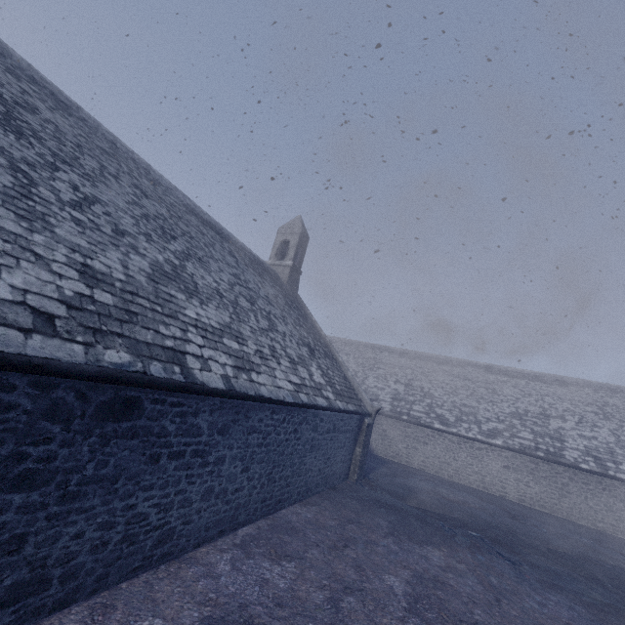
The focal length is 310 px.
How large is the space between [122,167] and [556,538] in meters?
20.7

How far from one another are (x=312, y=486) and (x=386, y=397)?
50.0 ft

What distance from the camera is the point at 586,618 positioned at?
22.8 ft

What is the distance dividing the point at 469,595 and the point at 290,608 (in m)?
4.31

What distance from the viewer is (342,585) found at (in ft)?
19.0

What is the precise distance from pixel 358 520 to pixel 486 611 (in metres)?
3.67

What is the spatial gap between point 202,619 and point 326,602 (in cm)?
211

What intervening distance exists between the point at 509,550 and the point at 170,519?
35.3 feet

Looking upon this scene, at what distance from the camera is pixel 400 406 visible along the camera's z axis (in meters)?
23.2

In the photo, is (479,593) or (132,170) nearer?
(479,593)

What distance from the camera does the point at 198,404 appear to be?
5.35 metres

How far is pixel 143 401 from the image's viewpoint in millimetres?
4418

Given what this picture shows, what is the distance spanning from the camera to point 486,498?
1714 centimetres

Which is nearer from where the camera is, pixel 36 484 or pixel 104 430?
pixel 36 484

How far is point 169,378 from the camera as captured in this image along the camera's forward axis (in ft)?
15.0

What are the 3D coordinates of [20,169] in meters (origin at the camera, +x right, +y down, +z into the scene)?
(-4.48, -2.20, 4.80)

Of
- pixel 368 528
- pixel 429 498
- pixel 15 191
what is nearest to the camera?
pixel 15 191

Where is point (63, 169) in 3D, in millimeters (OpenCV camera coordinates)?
(-4700, -2706, 5910)

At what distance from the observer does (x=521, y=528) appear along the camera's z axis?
12906mm

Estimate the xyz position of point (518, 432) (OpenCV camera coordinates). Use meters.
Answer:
(13.23, 7.70, 20.11)

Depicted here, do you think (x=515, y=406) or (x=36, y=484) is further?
(x=515, y=406)

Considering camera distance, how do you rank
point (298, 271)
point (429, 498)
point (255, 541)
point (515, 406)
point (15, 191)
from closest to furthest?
point (15, 191), point (255, 541), point (429, 498), point (298, 271), point (515, 406)

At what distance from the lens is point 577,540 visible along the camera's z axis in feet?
43.9
